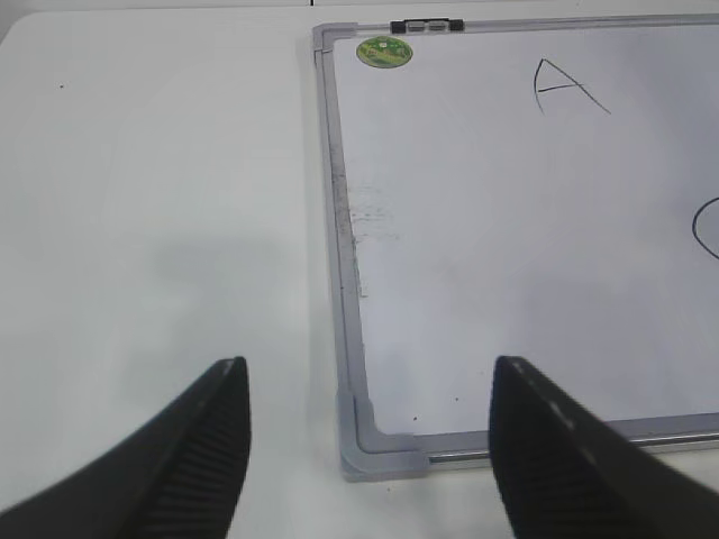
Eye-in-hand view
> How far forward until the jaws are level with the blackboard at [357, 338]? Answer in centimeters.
20.2
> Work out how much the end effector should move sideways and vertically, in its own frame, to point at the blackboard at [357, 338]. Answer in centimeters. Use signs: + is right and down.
-0.5, 10.2
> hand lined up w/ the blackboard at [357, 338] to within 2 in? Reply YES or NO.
NO.
